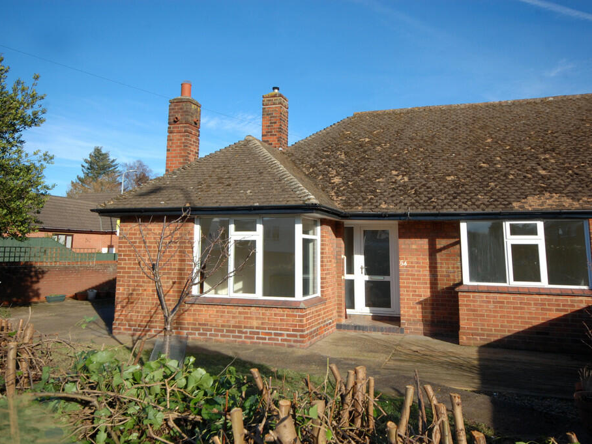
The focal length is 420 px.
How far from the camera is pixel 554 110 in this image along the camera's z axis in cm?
1185

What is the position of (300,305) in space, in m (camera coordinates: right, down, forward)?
(0.08, 1.53, 7.68)

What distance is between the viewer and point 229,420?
2745 mm

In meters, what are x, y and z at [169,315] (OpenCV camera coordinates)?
(-1.52, 1.12, 5.07)

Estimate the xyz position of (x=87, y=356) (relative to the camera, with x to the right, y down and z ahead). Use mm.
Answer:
(-1795, 1157, 3630)

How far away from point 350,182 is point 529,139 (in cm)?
468

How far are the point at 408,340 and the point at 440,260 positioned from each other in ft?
5.94

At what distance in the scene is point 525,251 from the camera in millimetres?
8037

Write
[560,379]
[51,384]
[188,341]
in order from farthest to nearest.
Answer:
1. [188,341]
2. [560,379]
3. [51,384]

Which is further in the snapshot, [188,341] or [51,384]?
[188,341]

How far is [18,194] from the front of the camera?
10.6m

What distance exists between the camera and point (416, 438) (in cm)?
239

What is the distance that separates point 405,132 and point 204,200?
6.60 meters

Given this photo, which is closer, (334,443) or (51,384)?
(334,443)

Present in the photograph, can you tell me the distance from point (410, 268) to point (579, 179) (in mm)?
3780

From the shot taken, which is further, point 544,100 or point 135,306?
point 544,100

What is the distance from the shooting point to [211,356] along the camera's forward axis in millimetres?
6916

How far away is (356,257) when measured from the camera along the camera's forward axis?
33.1 feet

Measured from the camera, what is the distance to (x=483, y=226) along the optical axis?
836cm

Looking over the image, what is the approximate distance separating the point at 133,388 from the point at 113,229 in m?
28.1

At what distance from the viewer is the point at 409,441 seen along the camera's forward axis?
2.34m

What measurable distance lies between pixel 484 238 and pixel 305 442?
7018 mm

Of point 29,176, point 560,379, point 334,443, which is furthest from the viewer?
point 29,176
